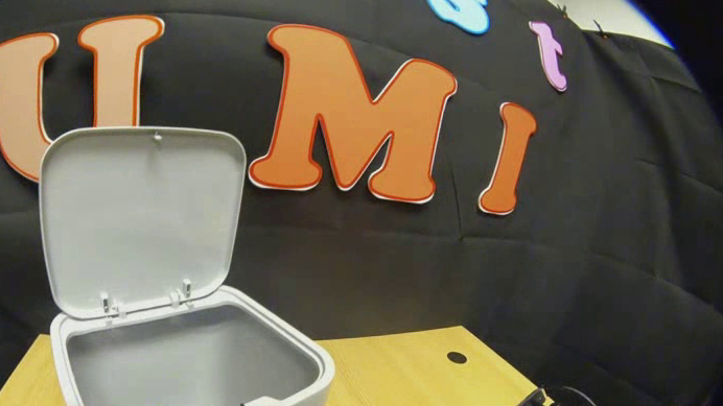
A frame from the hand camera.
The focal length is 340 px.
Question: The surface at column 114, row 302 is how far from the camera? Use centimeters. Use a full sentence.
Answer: The surface at column 114, row 302 sits 25.4 cm from the camera.

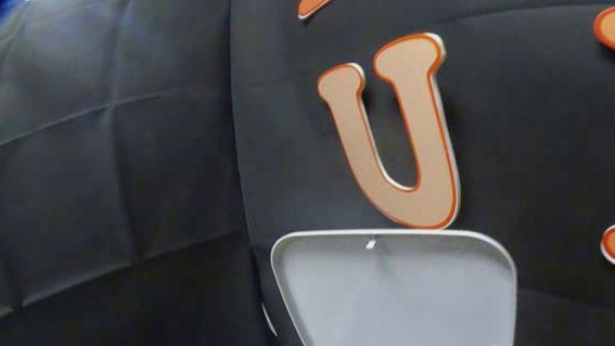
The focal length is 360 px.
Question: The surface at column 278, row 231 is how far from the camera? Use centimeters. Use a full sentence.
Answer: The surface at column 278, row 231 sits 83.0 cm from the camera.

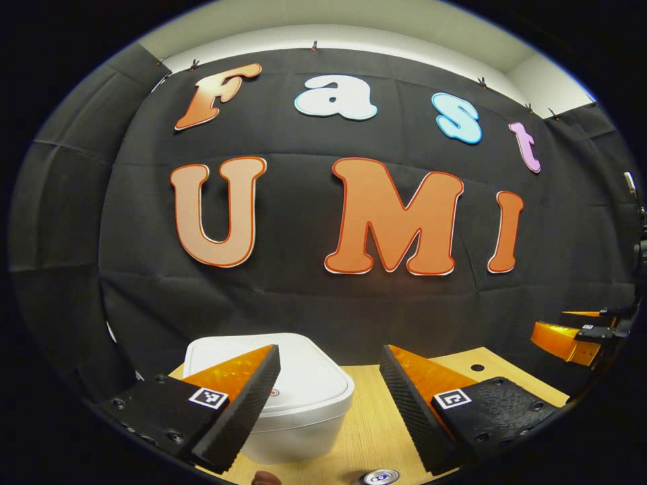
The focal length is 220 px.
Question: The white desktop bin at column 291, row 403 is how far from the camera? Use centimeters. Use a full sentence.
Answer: The white desktop bin at column 291, row 403 sits 18.4 cm from the camera.

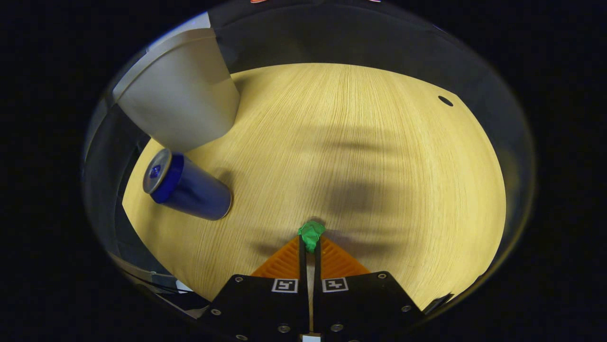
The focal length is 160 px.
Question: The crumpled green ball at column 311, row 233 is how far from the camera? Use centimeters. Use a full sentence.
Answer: The crumpled green ball at column 311, row 233 sits 11.7 cm from the camera.

